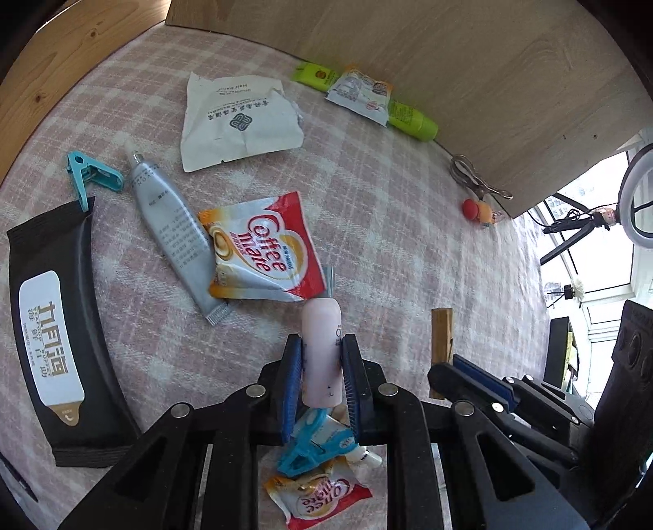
The pink bottle at (321, 354) is at a depth of 11 cm.
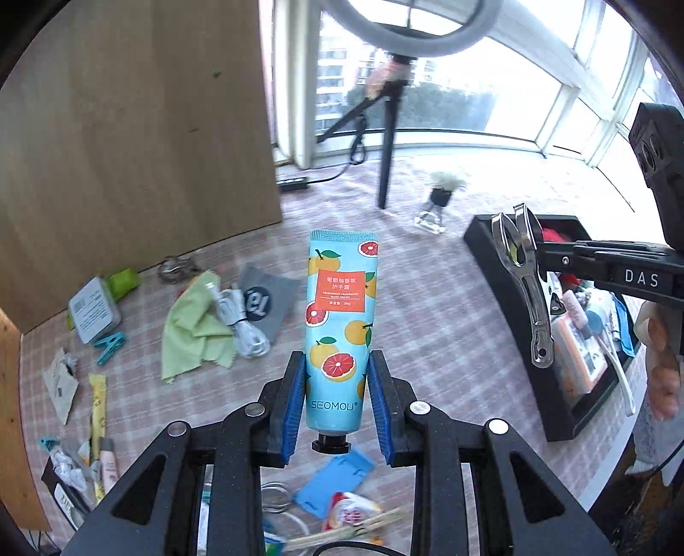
The wooden board at (141, 128) is at a depth of 17 cm.
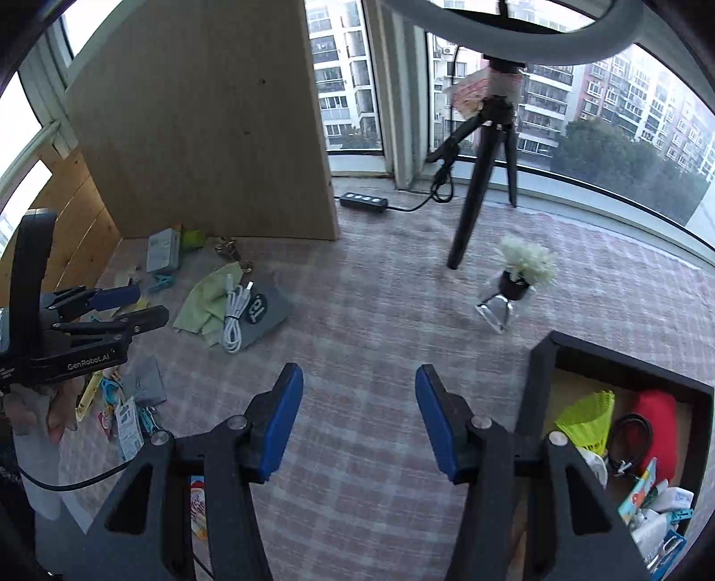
The point at (576, 346) is at a depth of 18 cm.
